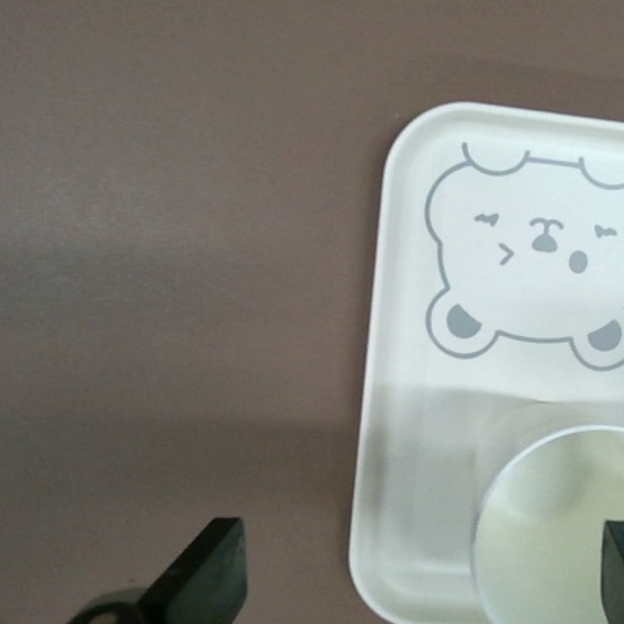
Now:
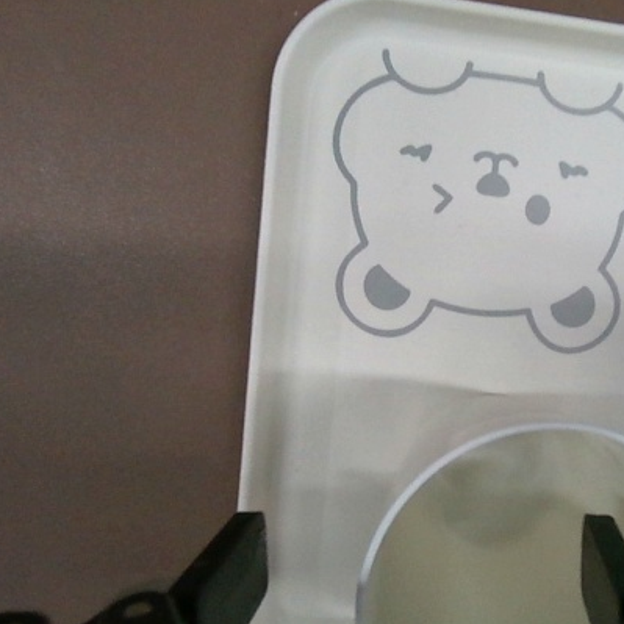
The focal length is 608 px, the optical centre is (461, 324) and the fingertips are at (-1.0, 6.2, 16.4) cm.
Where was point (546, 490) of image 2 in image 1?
[585, 472]
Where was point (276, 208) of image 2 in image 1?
[385, 265]
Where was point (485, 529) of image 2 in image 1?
[540, 504]
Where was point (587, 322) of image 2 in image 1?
[615, 347]
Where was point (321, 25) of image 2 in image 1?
[420, 129]
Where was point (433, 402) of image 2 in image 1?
[499, 408]
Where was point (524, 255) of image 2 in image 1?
[568, 296]
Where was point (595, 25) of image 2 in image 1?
[623, 126]
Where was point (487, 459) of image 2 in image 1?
[541, 451]
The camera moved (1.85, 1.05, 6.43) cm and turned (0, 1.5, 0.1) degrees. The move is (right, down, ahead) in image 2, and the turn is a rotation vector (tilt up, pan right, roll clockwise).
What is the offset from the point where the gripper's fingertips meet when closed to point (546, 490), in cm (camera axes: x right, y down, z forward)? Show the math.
Match in image 1: (585, 472)
Lens distortion: small
Without the rotation = (585, 472) rotated by (0, -1.5, -0.1) degrees = (569, 471)
Shift in x = 569 - 546 = 23 px
Pixels from centre = 569 - 461 = 108 px
Depth = (focal length * move right - pixels from centre * move ahead) / shift = (608 * 1.85 - 108 * 6.43) / 23 = (1124.8 - 694.44) / 23 = 430.36 / 23 = 18.7 cm
Right of the camera = (x - centre x) * depth / focal length = (546 - 461) * 18.7 / 608 = 2.6 cm
Down from the camera = (y - centre y) * depth / focal length = (490 - 324) * 18.7 / 608 = 5.1 cm
Offset = (right, down, depth) - fingertips = (2.6, 5.1, 18.7) - (-1.0, 6.2, 16.4) = (3.6, -1.1, 2.3) cm
Between the fingers? no
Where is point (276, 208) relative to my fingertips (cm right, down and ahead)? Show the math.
Match in image 1: (385, 265)
Lens distortion: small
Without the rotation = (385, 265) rotated by (0, -1.5, -0.1) degrees = (369, 265)
Shift in x = 369 - 276 = 93 px
Pixels from centre = 369 - 461 = -92 px
Depth = (focal length * move right - pixels from centre * move ahead) / shift = (608 * 1.85 - (-92) * 6.43) / 93 = (1124.8 - (-591.56)) / 93 = 1716.36 / 93 = 18.5 cm
Right of the camera = (x - centre x) * depth / focal length = (276 - 461) * 18.5 / 608 = -5.6 cm
Down from the camera = (y - centre y) * depth / focal length = (208 - 324) * 18.5 / 608 = -3.5 cm
Offset = (right, down, depth) - fingertips = (-5.6, -3.5, 18.5) - (-1.0, 6.2, 16.4) = (-4.6, -9.7, 2.1) cm
Between the fingers? no
